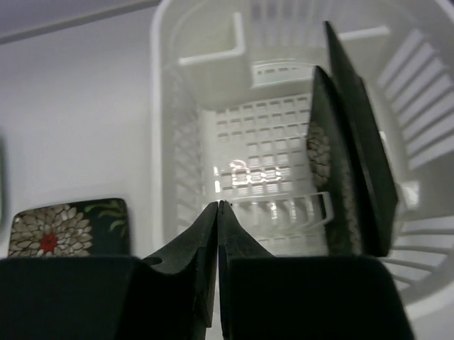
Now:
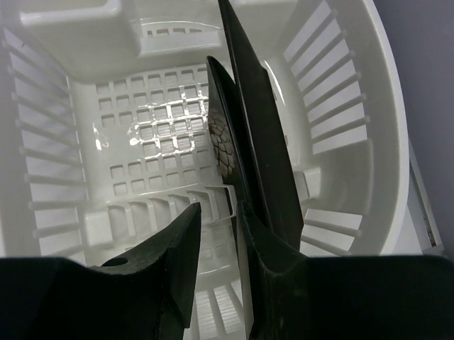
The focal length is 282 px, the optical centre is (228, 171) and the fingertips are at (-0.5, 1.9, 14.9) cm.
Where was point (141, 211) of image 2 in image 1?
[245, 209]
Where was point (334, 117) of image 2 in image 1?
[430, 130]
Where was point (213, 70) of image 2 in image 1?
[321, 78]
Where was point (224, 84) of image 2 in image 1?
[331, 90]
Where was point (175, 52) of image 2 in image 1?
[280, 84]
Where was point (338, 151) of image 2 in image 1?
[435, 160]
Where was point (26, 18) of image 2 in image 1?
[183, 62]
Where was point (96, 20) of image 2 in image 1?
[227, 59]
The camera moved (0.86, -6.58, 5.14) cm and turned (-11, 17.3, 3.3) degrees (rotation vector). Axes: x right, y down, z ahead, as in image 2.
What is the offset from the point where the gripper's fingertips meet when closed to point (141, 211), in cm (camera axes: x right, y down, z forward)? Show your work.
In image 1: (245, 209)
Lens distortion: small
Corrected for the turn = (245, 209) rotated by (11, -17.3, -3.3) degrees = (159, 156)
Disparity in y = 156 - 211 = -55 px
Pixels from centre = 156 - 171 = -15 px
Depth = (focal length * move down - pixels from centre * move ahead) / disparity = (282 * (-6.58) - (-15) * 5.14) / (-55) = (-1855.56 - (-77.1)) / (-55) = -1778.46 / (-55) = 32.3 cm
Right of the camera = (x - centre x) * depth / focal length = (141 - 228) * 32.3 / 282 = -10.0 cm
Down from the camera = (y - centre y) * depth / focal length = (211 - 171) * 32.3 / 282 = 4.6 cm
From the fingertips = (right, down, depth) - fingertips = (-10.0, 4.6, 32.3) - (-0.5, 1.9, 14.9) = (-9.5, 2.7, 17.4) cm
Between the fingers? no
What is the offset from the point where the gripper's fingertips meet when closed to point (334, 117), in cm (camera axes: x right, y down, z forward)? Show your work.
In image 1: (430, 130)
Lens distortion: small
Corrected for the turn = (430, 130) rotated by (11, -17.3, -3.3) degrees = (324, 74)
Disparity in y = 74 - 117 = -43 px
Pixels from centre = 74 - 171 = -97 px
Depth = (focal length * move down - pixels from centre * move ahead) / disparity = (282 * (-6.58) - (-97) * 5.14) / (-43) = (-1855.56 - (-498.58)) / (-43) = -1356.98 / (-43) = 31.6 cm
Right of the camera = (x - centre x) * depth / focal length = (334 - 228) * 31.6 / 282 = 11.9 cm
Down from the camera = (y - centre y) * depth / focal length = (117 - 171) * 31.6 / 282 = -6.1 cm
From the fingertips = (right, down, depth) - fingertips = (11.9, -6.1, 31.6) - (-0.5, 1.9, 14.9) = (12.4, -8.0, 16.7) cm
Between the fingers? no
